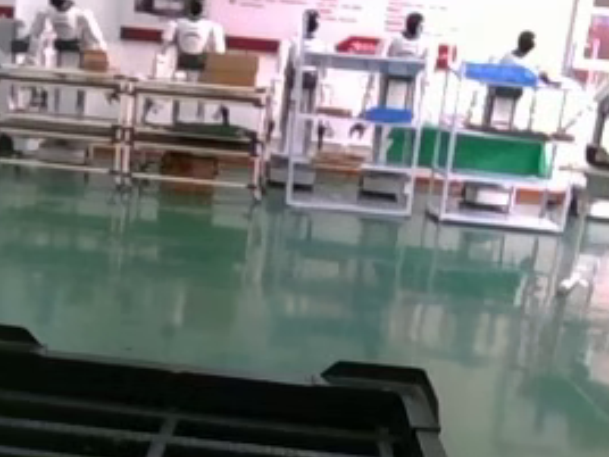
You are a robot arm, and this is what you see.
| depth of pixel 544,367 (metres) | 3.67 |
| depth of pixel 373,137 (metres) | 6.76 |
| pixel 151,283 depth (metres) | 4.06 |
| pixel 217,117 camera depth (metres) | 6.60 |
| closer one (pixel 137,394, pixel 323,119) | pixel 137,394 |
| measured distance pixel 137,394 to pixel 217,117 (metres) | 6.12 |
